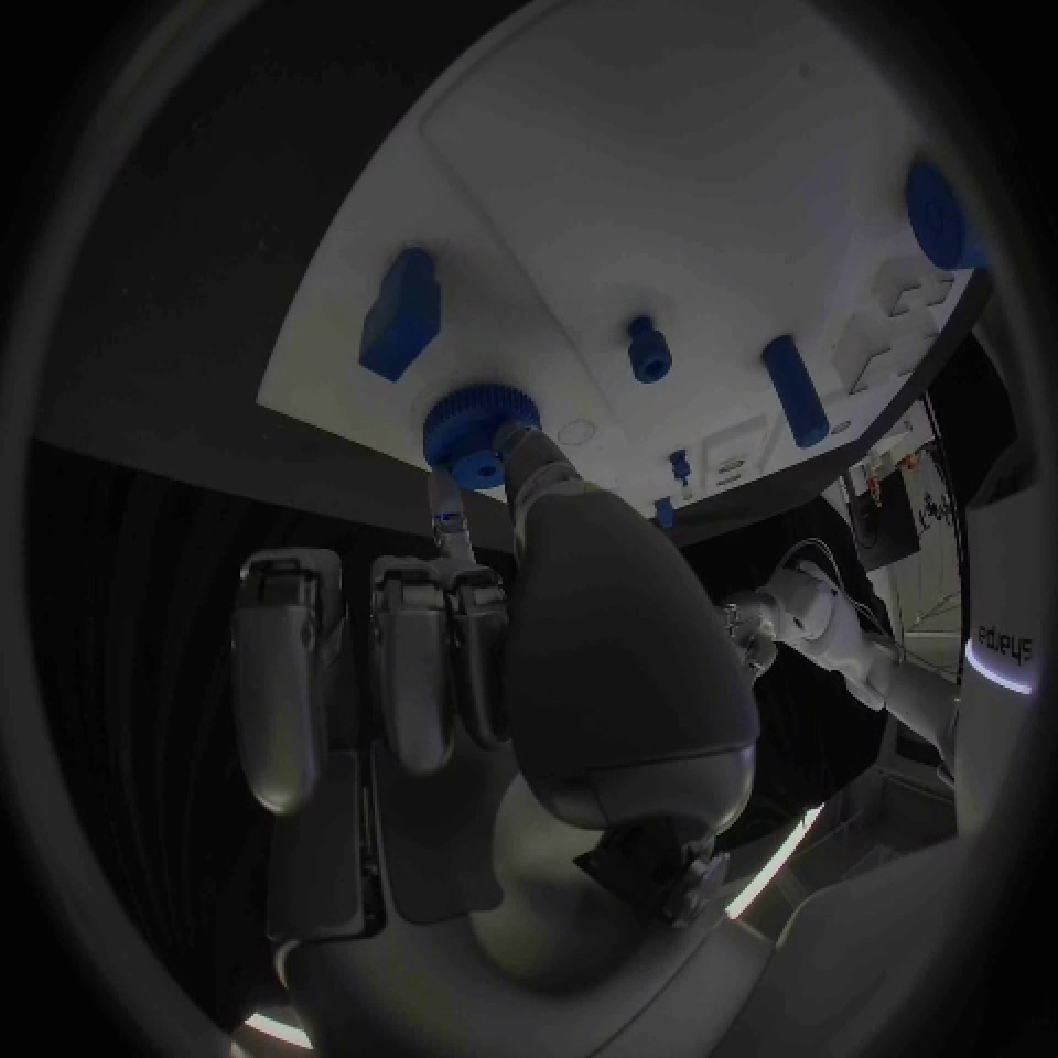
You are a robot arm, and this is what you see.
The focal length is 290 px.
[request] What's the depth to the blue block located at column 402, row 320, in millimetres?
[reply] 59 millimetres
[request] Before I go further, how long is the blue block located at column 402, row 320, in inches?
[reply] 1.2 inches
